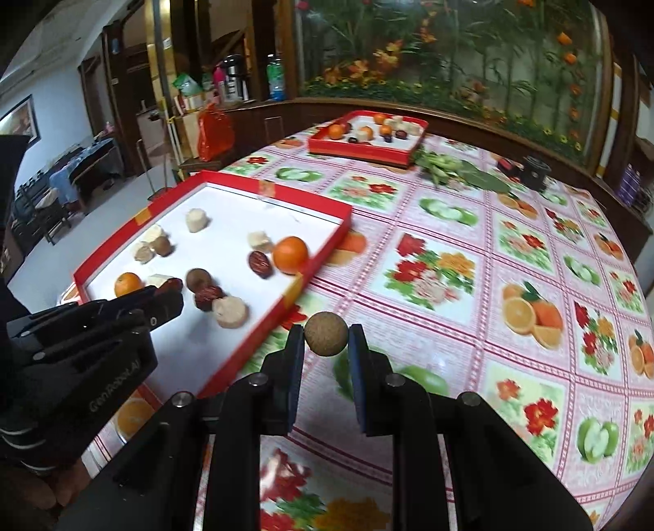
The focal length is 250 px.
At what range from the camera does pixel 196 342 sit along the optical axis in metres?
0.179

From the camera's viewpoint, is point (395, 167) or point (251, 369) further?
point (395, 167)

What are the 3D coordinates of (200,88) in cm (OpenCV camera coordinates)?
(-94.8, -139.8, 139.2)

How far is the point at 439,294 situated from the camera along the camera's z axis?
0.212 meters

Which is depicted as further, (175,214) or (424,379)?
(175,214)

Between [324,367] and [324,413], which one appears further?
[324,367]

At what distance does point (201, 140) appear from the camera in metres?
1.201

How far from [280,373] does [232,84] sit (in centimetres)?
194.1

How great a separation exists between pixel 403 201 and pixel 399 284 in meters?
0.152

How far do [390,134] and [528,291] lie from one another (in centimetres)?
43.8

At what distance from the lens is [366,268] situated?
0.783 ft

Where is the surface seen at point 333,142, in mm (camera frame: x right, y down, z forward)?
(17, -235, 423)

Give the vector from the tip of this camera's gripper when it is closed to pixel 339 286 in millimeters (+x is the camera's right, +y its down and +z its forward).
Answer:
(13, -21, 96)

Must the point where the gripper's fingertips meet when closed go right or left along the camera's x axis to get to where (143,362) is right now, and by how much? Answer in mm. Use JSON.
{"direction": "left", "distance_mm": 76}

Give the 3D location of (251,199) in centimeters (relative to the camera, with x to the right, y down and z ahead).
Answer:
(-9.9, -9.6, 32.7)

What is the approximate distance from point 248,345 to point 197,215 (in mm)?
187

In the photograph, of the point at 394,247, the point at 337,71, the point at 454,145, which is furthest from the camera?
the point at 337,71

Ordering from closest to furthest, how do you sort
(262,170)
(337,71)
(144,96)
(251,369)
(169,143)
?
(251,369) < (262,170) < (337,71) < (169,143) < (144,96)

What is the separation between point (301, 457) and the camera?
12.5cm

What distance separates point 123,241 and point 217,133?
127.8 centimetres

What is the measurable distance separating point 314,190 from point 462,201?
0.220 meters

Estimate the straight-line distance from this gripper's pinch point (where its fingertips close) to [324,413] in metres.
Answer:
0.061

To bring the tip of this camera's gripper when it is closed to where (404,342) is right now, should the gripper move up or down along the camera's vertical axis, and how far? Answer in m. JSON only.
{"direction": "down", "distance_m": 0.020}

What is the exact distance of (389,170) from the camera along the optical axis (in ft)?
1.308

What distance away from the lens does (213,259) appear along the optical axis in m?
0.244

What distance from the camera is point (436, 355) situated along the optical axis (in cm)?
17.1

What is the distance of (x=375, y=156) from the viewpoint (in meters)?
0.403
